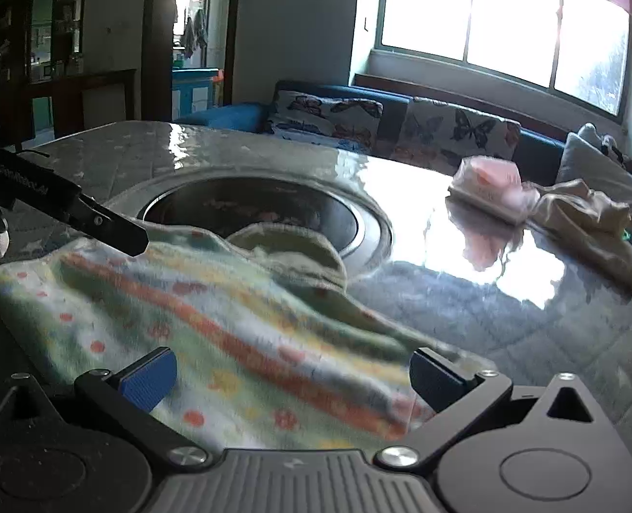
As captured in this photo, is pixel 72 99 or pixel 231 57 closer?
pixel 231 57

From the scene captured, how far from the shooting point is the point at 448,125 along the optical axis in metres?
1.689

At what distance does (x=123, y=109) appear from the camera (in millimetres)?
2492

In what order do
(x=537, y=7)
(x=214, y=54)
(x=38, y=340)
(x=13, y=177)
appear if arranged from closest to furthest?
(x=13, y=177) < (x=38, y=340) < (x=537, y=7) < (x=214, y=54)

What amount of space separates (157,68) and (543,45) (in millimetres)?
3022

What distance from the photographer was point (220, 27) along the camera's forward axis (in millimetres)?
3565

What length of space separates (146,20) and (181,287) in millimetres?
2914

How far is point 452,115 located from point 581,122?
53.30 inches

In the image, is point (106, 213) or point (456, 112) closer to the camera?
point (106, 213)

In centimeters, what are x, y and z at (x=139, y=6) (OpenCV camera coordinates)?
(-133.8, -198.6, 207.2)

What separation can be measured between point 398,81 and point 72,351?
233.3 centimetres

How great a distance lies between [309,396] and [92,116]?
340.1 cm

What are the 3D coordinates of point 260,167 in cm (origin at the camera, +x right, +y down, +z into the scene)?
(-8.0, -13.2, 51.6)

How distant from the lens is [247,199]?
0.410m

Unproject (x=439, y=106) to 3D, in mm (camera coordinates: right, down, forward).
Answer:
(652, -778, 1688)

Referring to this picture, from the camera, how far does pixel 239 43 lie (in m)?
2.031

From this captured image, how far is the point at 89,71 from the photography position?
2.404 metres

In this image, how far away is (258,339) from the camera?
0.605 ft

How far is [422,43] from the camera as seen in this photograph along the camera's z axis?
233.4 centimetres

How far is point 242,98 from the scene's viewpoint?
2.183 meters

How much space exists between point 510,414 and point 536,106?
279.7 cm

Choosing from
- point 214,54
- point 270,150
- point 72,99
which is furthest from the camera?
point 214,54
